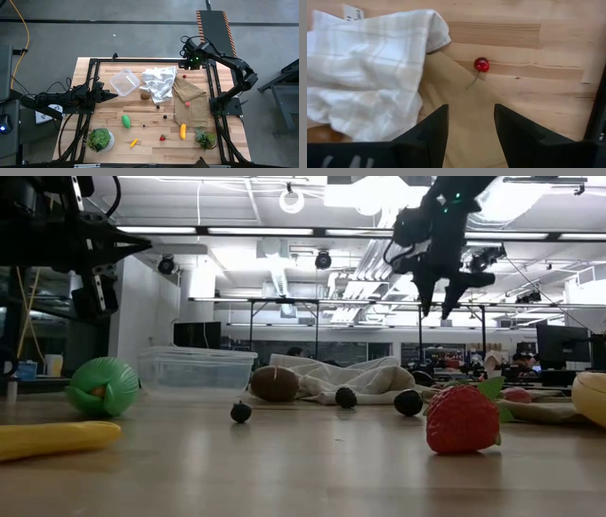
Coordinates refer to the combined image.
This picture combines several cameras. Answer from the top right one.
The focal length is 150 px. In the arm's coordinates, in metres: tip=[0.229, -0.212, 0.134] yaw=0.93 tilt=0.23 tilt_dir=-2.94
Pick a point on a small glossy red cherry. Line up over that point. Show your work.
Small glossy red cherry: pixel (481, 65)
Where the gripper would land: (481, 77)
Error right in the picture ≈ 0.000 m
Error up in the picture ≈ 0.020 m
Picture right, in the arm's axes = (cos(yaw), sin(yaw)) = (cos(0.93), sin(0.93)) = (0.598, 0.802)
Picture up, in the arm's axes = (-sin(yaw), cos(yaw)) = (-0.802, 0.598)
Move = error right × picture right + error up × picture up = 0.000 × (0.598, 0.802) + 0.020 × (-0.802, 0.598) = (-0.016, 0.012) m
Goal = tip + move = (0.229, -0.212) + (-0.016, 0.012) = (0.213, -0.200) m
Length of the move = √((-0.016)² + 0.012²) = 0.02000 m
Lined up already (within 0.02 m)? 0.02000 ≥ 0.02, so no
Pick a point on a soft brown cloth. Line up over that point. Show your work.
Soft brown cloth: pixel (466, 116)
Where the gripper would land: (481, 77)
Error right in the picture ≈ -0.023 m
Error up in the picture ≈ -0.066 m
Picture right, in the arm's axes = (cos(yaw), sin(yaw)) = (cos(0.93), sin(0.93)) = (0.598, 0.802)
Picture up, in the arm's axes = (-sin(yaw), cos(yaw)) = (-0.802, 0.598)
Move = error right × picture right + error up × picture up = -0.023 × (0.598, 0.802) + (-0.066) × (-0.802, 0.598) = (0.039, -0.058) m
Goal = tip + move = (0.229, -0.212) + (0.039, -0.058) = (0.268, -0.270) m
Length of the move = √(0.039² + (-0.058)²) = 0.070 m
Lined up already (within 0.02 m)? 0.070 ≥ 0.02, so no
